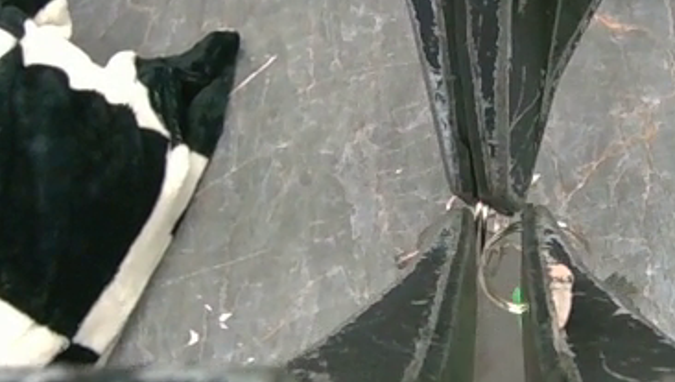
Input: Work out how far the spot at pixel (85, 333) is from the camera's viewpoint.
(A) 57.4 cm
(B) 120.4 cm
Output: (A) 57.4 cm
Input: Can you measure the spot at pixel (603, 185) to the spot at pixel (11, 310)?
(A) 65.4 cm
(B) 37.8 cm
Output: (B) 37.8 cm
Input: depth check: the spot at pixel (596, 183) vs the spot at pixel (332, 95), which is farther
(A) the spot at pixel (332, 95)
(B) the spot at pixel (596, 183)
Output: (A) the spot at pixel (332, 95)
Input: Looking at this photo, what's the depth of the spot at pixel (257, 238)?
(A) 148.2 cm
(B) 95.7 cm
(C) 61.8 cm
(D) 39.9 cm
Output: (C) 61.8 cm
Input: Tell me the distance between the camera and the spot at pixel (11, 310).
(A) 30.0 cm
(B) 53.8 cm
Output: (B) 53.8 cm
Input: If I'm looking through this camera, how far away is the spot at pixel (603, 185)?
(A) 78.5 cm
(B) 51.9 cm
Output: (B) 51.9 cm
